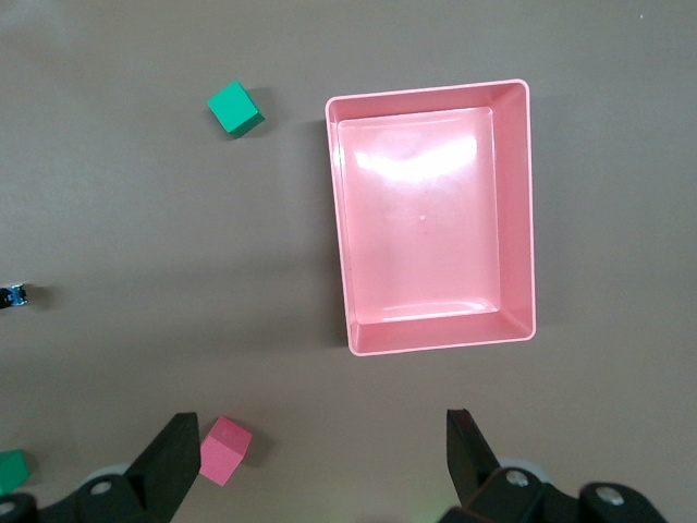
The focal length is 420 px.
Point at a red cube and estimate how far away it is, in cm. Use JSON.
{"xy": [223, 450], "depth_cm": 60.9}
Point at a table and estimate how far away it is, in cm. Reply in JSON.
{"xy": [321, 436], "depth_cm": 66.7}
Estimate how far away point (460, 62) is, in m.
0.574
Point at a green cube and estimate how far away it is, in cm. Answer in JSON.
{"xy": [234, 108], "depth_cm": 54.0}
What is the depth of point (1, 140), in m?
0.593
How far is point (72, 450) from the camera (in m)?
0.672
